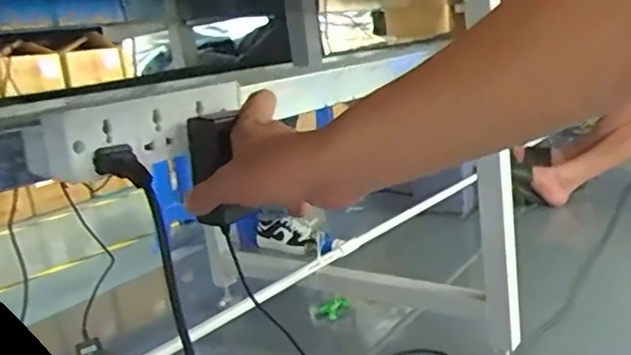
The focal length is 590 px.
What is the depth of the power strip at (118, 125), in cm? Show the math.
Edge pixels: (24, 142), (238, 104)
Physical size ≈ 16.3 cm
Size in the image = √((238 - 24)² + (142 - 104)²) = 217 px
Distance from the camera = focal length × physical size / size in the image = 590 × 16.3 / 217 = 44.3 cm
